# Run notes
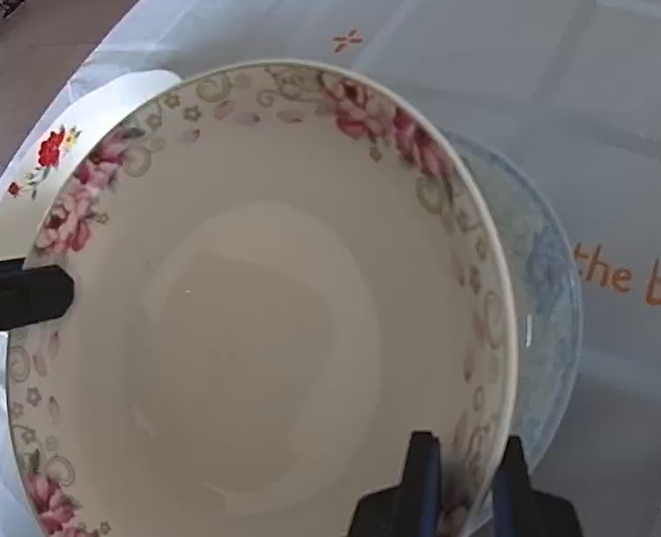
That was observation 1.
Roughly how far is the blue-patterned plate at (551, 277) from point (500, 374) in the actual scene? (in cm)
7.3 centimeters
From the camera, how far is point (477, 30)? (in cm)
27.6 centimeters
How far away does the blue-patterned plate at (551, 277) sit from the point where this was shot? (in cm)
16.9 centimeters
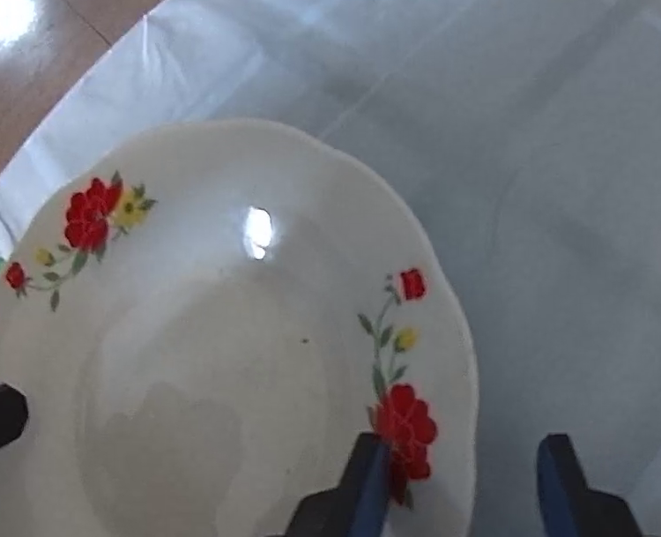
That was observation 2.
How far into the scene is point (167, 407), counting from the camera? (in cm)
16.6 centimeters
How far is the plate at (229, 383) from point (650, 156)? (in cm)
15.5 centimeters
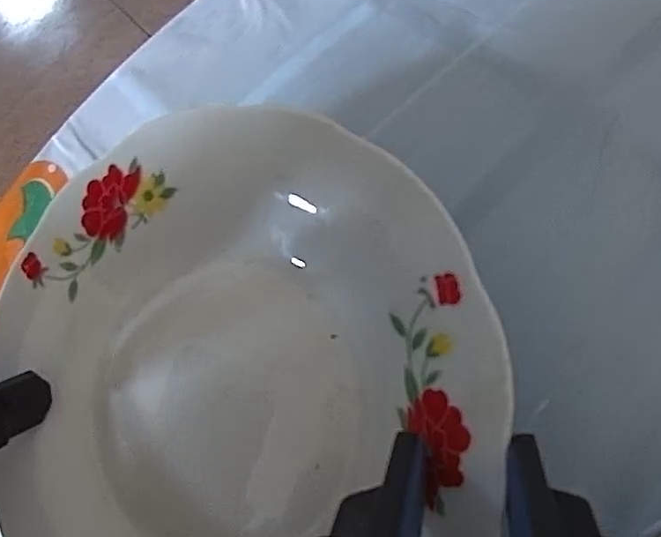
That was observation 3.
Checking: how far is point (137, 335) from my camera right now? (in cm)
17.9 centimeters
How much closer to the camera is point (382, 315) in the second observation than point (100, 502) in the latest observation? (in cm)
2.1 centimeters
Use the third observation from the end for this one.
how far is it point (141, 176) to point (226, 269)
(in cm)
4.9 centimeters
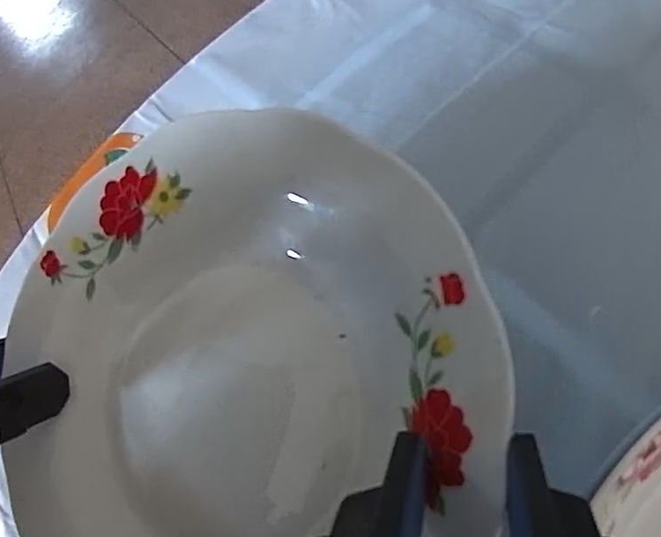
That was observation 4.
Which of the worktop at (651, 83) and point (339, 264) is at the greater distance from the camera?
the worktop at (651, 83)
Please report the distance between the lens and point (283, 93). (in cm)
26.4 centimeters
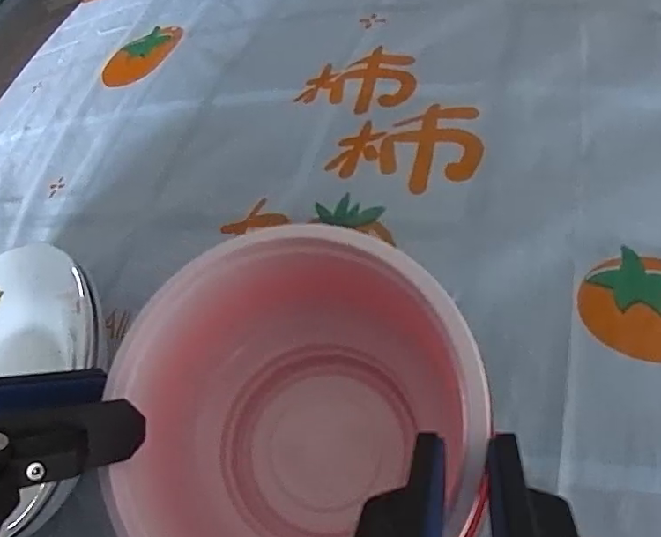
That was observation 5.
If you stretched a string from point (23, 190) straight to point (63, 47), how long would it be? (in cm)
28.1 centimeters
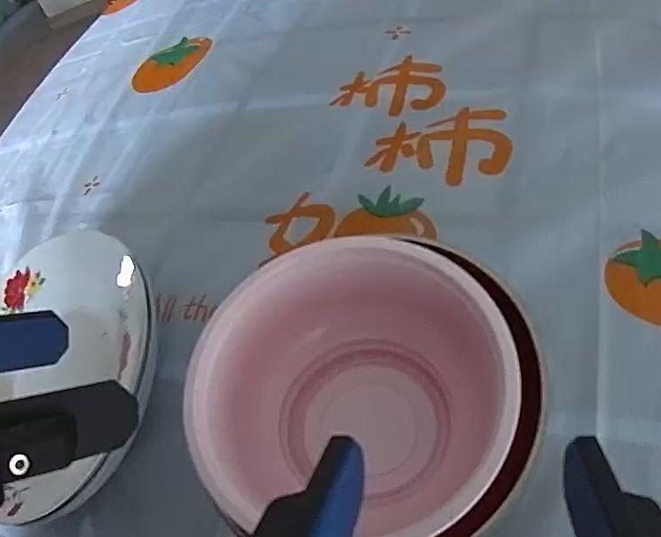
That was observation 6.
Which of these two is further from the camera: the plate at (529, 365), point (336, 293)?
point (336, 293)
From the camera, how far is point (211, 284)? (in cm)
31.3 centimeters
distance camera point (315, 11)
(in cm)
47.3 centimeters
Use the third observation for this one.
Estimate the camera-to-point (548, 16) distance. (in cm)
19.7 centimeters
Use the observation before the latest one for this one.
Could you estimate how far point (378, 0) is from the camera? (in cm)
39.9 centimeters
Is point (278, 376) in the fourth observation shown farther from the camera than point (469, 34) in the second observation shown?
no
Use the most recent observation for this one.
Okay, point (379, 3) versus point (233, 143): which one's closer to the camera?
point (233, 143)
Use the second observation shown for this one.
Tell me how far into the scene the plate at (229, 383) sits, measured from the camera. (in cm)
16.3 centimeters
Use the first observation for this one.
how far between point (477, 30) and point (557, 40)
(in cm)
4.6 centimeters
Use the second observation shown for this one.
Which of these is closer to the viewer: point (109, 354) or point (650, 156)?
point (650, 156)
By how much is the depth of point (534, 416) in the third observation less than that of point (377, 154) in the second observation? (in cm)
3.8 centimeters
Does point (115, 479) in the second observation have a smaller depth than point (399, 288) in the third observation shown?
no
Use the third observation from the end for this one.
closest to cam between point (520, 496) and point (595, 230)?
point (520, 496)
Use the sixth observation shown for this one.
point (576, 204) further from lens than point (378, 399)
yes
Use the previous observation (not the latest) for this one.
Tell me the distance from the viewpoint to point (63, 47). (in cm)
59.9 centimeters
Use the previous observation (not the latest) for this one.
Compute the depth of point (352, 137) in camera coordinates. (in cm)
31.4 centimeters
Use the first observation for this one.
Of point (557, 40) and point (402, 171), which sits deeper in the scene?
point (557, 40)
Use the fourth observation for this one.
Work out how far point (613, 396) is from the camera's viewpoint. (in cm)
15.9 centimeters
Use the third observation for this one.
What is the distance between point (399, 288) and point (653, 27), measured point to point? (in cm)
16.3 centimeters
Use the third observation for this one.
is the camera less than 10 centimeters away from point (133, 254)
no
